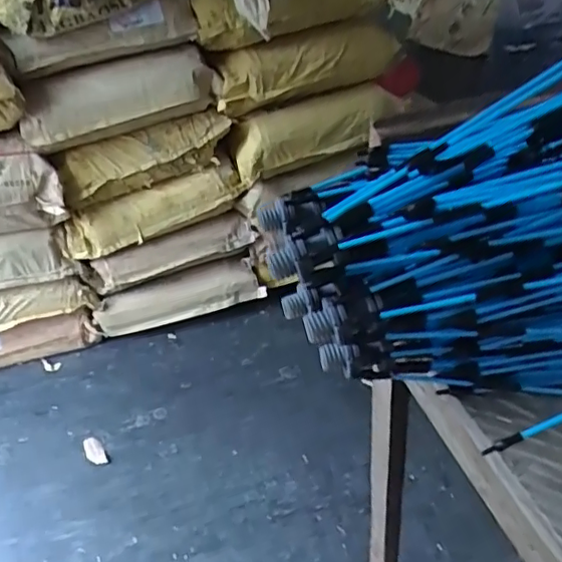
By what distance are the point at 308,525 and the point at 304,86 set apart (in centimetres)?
90.0

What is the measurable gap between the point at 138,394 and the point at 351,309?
1.130 metres

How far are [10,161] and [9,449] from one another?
611mm

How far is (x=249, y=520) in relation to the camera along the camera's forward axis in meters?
1.070

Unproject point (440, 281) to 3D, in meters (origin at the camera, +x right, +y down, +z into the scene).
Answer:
(0.075, 0.000, 0.274)

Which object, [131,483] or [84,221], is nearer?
[131,483]

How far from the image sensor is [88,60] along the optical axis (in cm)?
119.2

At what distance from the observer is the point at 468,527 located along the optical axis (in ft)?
3.355

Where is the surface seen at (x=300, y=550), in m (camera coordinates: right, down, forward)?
(0.034, 0.469, 1.016)

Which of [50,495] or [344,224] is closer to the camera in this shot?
[344,224]

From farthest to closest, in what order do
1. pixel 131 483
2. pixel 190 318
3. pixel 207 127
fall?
pixel 190 318 > pixel 207 127 > pixel 131 483

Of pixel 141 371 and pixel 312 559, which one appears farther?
pixel 141 371

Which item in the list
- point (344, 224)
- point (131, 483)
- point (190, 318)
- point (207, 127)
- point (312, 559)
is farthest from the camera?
point (190, 318)

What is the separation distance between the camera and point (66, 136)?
1.177 metres

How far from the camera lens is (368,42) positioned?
131.0 cm

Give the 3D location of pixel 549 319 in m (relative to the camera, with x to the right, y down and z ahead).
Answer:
(0.133, 0.019, 0.289)

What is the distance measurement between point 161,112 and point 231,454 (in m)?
0.726

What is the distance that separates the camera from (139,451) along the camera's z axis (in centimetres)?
120.4

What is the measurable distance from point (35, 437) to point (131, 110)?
728 millimetres

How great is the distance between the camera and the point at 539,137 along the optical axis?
0.952 feet

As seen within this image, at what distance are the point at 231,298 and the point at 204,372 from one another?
0.211m

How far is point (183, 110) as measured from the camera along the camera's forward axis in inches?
49.98

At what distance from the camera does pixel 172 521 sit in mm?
1071
